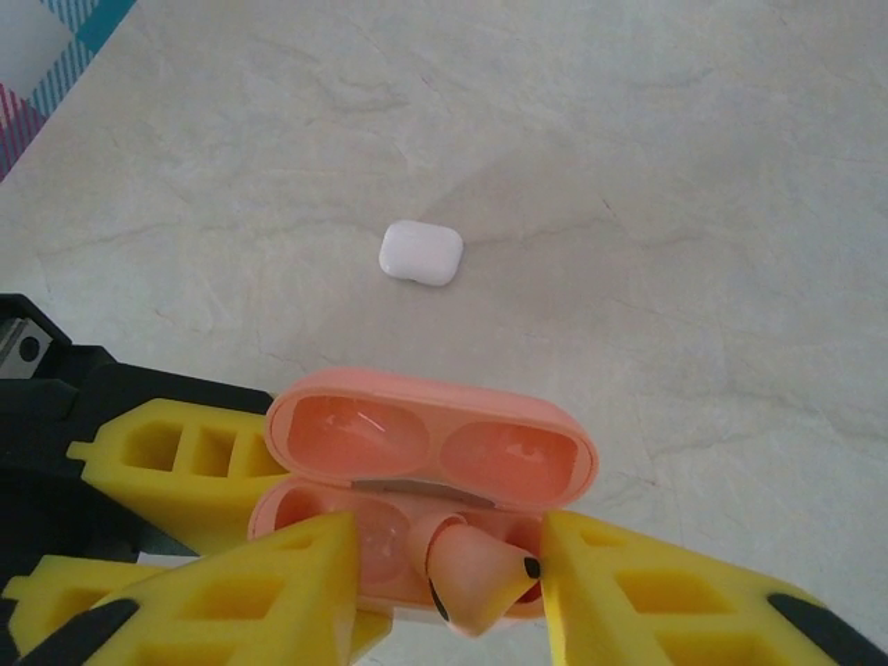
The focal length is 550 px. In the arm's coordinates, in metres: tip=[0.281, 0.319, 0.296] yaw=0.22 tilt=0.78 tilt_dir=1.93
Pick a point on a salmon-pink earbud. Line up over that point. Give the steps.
Salmon-pink earbud: at (480, 575)
Spot straight below the gripper: (446, 540)
Offset right in the image ~ 0.006 m
Offset up in the image ~ -0.004 m
Image right, in the arm's axes = (cos(yaw), sin(yaw)) = (cos(0.22), sin(0.22)) = (0.976, 0.218)
Image up, in the arm's axes = (-sin(yaw), cos(yaw)) = (-0.218, 0.976)
Move = offset right * image right + offset up * image up = 0.006 * (0.976, 0.218) + (-0.004) * (-0.218, 0.976) = (0.007, -0.003) m
Target = tip + move = (0.281, 0.319) + (0.007, -0.003) = (0.288, 0.316) m
Length of the move = sqrt(0.007**2 + (-0.003)**2) = 0.008 m
Lined up before moving (within 0.02 m)? 0.008 < 0.02, so yes
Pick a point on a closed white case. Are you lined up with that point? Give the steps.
Closed white case: at (421, 251)
Spot straight below the gripper: (446, 540)
Offset right in the image ~ -0.053 m
Offset up in the image ~ 0.186 m
Image right, in the arm's axes = (cos(yaw), sin(yaw)) = (cos(0.22), sin(0.22)) = (0.976, 0.218)
Image up, in the arm's axes = (-sin(yaw), cos(yaw)) = (-0.218, 0.976)
Move = offset right * image right + offset up * image up = -0.053 * (0.976, 0.218) + 0.186 * (-0.218, 0.976) = (-0.092, 0.170) m
Target = tip + move = (0.281, 0.319) + (-0.092, 0.170) = (0.189, 0.489) m
Length of the move = sqrt((-0.092)**2 + 0.170**2) = 0.193 m
Lined up (within 0.02 m)? 0.193 >= 0.02, so no
